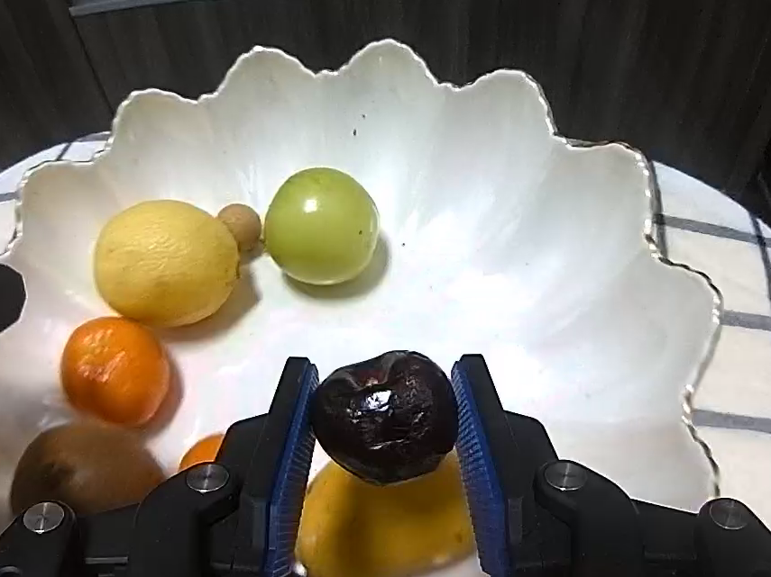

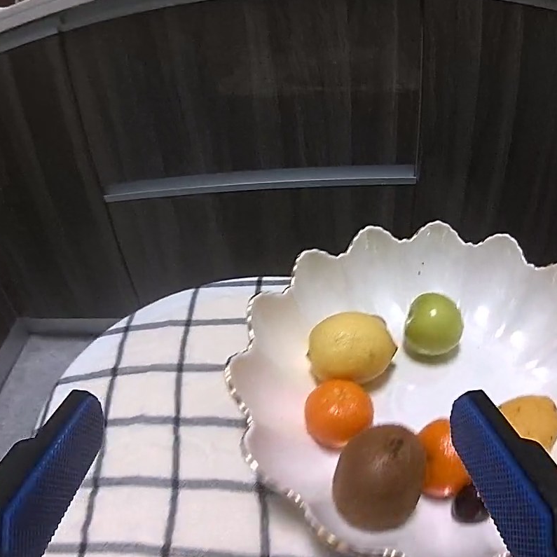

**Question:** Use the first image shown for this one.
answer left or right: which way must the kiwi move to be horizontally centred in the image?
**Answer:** Right.

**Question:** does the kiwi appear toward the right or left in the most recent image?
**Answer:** Right.

